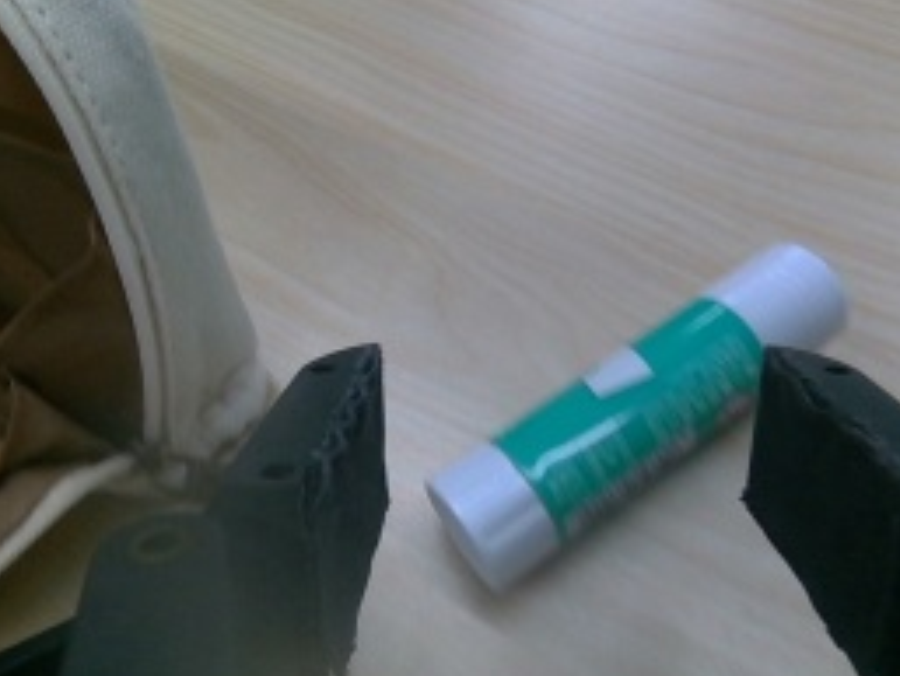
Question: Let me know the length of the green glue stick. Use centimeters. No need to be exact.
Answer: 10

Question: Is the green glue stick more than 4 cm wide, edge to edge?
Answer: nope

Question: Tell me the distance from the camera to the green glue stick. Use centimeters. No need to be exact.
Answer: 14

